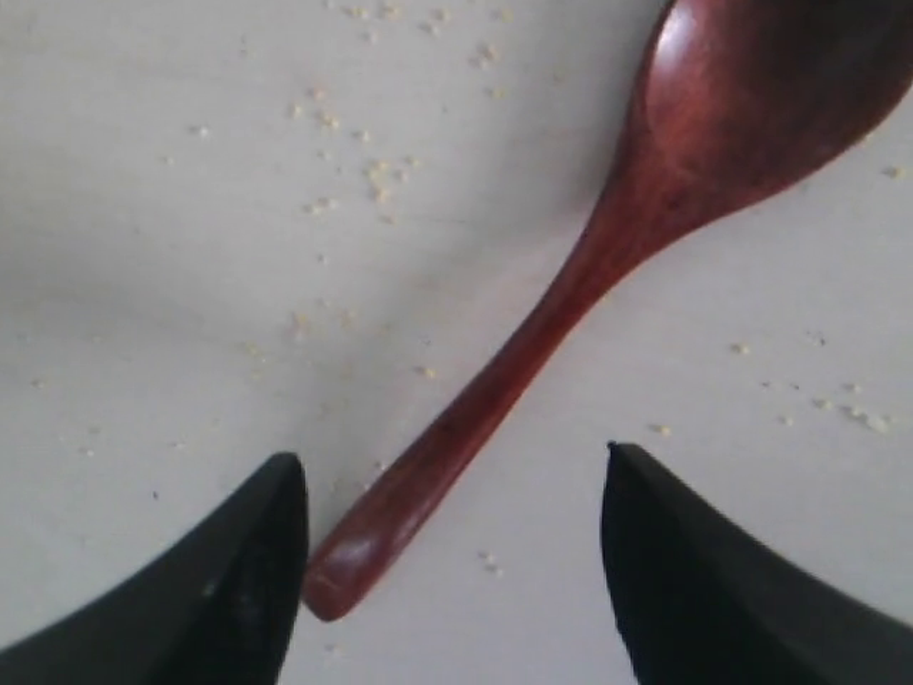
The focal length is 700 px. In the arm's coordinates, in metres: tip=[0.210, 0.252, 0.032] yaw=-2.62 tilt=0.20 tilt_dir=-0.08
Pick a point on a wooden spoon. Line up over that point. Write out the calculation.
Wooden spoon: at (756, 92)
Spot straight below the gripper: (472, 429)
Error right in the image: about 0.049 m
Error up in the image: about 0.070 m
Image right, in the arm's axes = (cos(yaw), sin(yaw)) = (cos(-2.62), sin(-2.62)) = (-0.867, -0.498)
Image up, in the arm's axes = (-sin(yaw), cos(yaw)) = (0.498, -0.867)
Move = error right * image right + error up * image up = 0.049 * (-0.867, -0.498) + 0.070 * (0.498, -0.867) = (-0.008, -0.085) m
New position = tip + move = (0.210, 0.252) + (-0.008, -0.085) = (0.202, 0.167) m
Length of the move = sqrt((-0.008)^2 + (-0.085)^2) = 0.085 m
Lined up before moving (within 0.02 m)? 0.085 >= 0.02, so no
